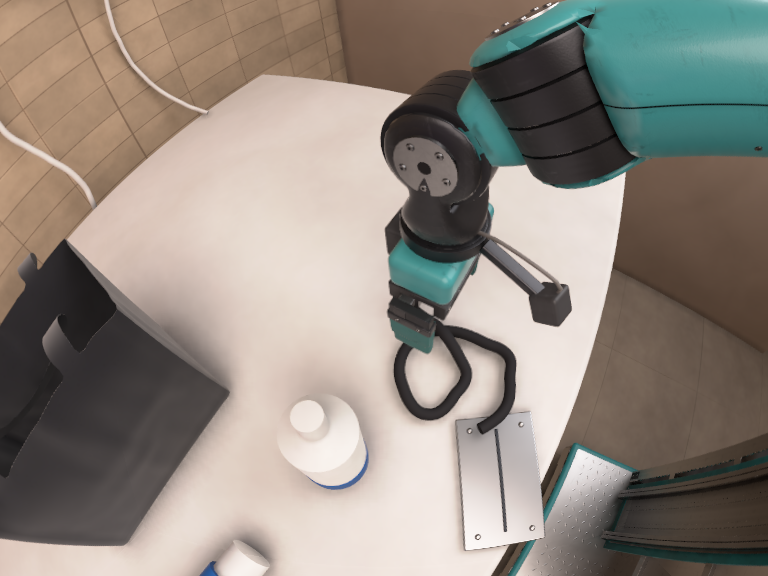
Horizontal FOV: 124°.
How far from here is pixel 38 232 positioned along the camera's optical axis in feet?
2.007

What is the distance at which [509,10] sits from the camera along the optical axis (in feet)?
2.828

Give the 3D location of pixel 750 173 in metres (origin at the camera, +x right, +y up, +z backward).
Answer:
(1.264, 0.395, -0.704)

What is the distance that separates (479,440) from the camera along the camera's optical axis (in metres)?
0.354

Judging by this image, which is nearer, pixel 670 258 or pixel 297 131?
pixel 297 131

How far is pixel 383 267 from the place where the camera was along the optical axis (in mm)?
497

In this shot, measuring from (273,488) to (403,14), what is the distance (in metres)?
1.465

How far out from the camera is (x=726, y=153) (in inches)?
3.46

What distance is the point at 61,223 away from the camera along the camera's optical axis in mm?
670

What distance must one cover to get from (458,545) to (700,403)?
1.510 meters

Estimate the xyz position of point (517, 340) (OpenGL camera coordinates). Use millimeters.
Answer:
(168, -66, -422)

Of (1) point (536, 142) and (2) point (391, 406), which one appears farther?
(2) point (391, 406)

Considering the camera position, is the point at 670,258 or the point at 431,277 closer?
the point at 431,277

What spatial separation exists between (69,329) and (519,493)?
1.862ft

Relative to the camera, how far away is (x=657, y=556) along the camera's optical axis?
0.489 metres

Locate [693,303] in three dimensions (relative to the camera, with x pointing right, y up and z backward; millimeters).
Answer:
(1488, -75, -1249)

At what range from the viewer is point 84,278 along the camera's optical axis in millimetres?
328

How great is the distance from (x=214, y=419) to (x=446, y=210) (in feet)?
1.243

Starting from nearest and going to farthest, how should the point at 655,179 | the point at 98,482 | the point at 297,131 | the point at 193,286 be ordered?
the point at 98,482 < the point at 193,286 < the point at 297,131 < the point at 655,179

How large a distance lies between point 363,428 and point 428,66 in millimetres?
1343

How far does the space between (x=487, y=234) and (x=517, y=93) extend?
12.6cm

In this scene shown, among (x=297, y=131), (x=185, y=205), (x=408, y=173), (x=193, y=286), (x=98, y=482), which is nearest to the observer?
(x=408, y=173)

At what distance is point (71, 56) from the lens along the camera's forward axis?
0.487 m
